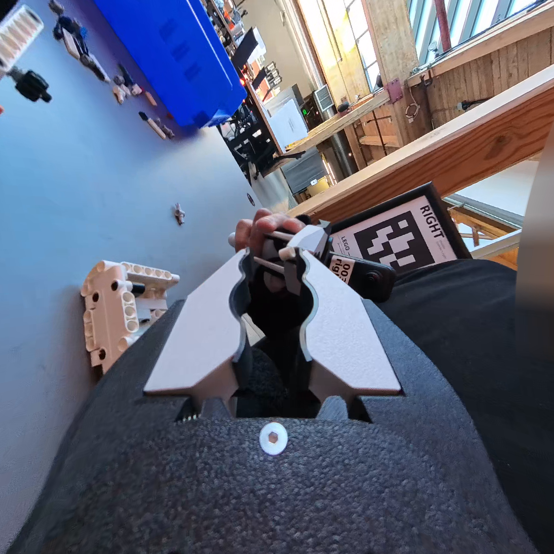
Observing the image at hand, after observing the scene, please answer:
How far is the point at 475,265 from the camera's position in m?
0.36

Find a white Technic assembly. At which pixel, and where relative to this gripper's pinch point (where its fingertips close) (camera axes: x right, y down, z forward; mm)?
[120, 305], offset (-82, 30, -31)

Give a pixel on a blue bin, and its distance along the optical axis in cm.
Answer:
(174,60), 31.4 cm

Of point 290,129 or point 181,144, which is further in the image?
point 290,129

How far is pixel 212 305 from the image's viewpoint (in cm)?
9.2

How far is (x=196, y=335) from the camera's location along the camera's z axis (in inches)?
3.10

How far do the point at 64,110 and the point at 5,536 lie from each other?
0.822 ft

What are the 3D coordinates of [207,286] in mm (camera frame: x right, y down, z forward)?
(-30, 4, 102)

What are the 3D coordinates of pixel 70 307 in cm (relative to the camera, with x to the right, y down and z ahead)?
(-11.4, 1.7, 12.8)

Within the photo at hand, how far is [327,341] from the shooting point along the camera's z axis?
0.08 m

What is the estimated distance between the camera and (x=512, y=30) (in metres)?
2.27

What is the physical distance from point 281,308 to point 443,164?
2.332 feet

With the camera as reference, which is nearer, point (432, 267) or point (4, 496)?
point (4, 496)

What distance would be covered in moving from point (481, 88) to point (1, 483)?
502.8 centimetres

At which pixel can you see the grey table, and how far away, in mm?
(90, 185), 173 mm

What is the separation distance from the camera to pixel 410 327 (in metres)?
0.30

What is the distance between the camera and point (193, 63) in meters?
0.31

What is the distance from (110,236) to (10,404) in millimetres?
112

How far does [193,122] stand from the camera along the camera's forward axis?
0.36 metres

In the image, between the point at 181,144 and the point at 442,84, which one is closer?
the point at 181,144

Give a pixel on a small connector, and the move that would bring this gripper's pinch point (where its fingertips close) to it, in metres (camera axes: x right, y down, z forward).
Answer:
[179,213], offset (-0.106, -0.055, 0.100)
